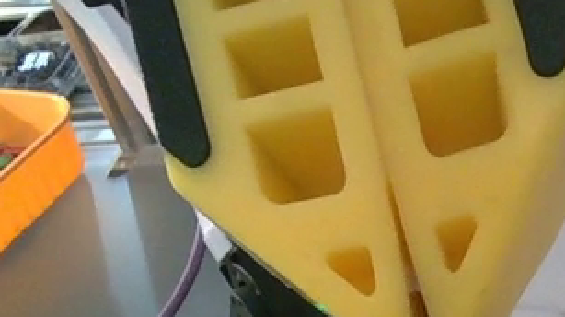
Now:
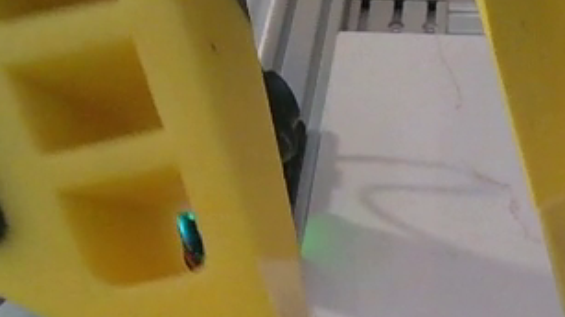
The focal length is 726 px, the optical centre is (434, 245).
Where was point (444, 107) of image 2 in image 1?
hidden
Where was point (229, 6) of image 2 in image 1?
moved
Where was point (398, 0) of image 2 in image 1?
hidden
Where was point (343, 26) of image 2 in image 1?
hidden
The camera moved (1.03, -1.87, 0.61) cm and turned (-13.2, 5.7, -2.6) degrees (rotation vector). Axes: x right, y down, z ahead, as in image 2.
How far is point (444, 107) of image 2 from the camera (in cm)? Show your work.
Same point in image 1: hidden, so can't triangulate
Depth ~ 55.0 cm
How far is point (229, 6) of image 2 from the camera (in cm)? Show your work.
Same point in image 1: it moved, so can't triangulate
Depth ~ 8.8 cm
